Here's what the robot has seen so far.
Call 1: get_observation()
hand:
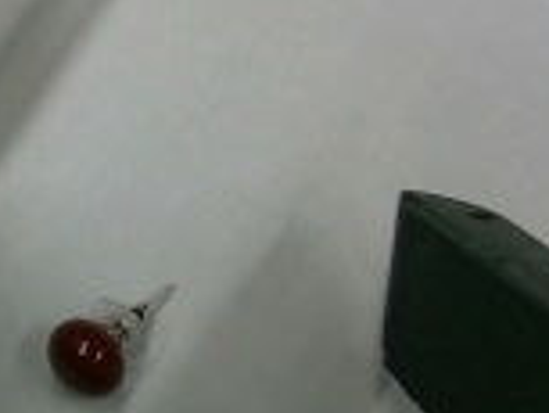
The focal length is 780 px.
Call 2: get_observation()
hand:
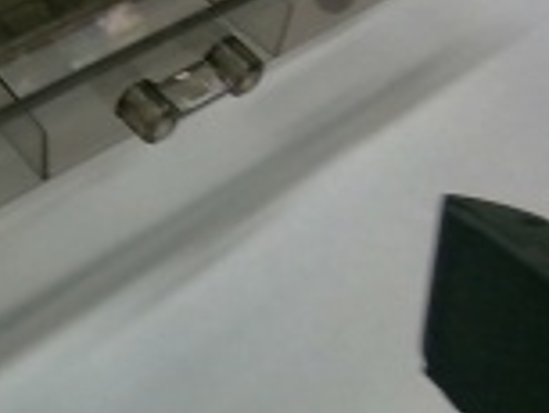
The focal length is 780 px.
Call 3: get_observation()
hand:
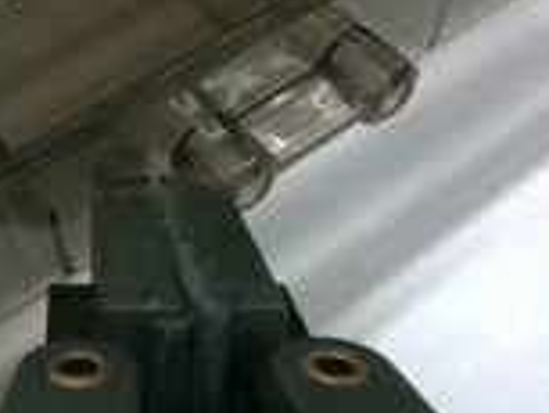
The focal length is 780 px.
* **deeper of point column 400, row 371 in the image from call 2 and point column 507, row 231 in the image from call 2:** Point column 400, row 371 in the image from call 2.
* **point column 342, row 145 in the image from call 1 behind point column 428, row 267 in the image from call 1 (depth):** 43 millimeters.
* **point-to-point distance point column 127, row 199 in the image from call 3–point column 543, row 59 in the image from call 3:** 136 millimeters.
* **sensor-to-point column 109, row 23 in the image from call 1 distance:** 133 millimeters.
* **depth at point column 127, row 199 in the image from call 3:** 98 millimeters.
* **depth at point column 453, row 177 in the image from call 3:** 180 millimeters.
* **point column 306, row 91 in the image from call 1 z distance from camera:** 135 millimeters.
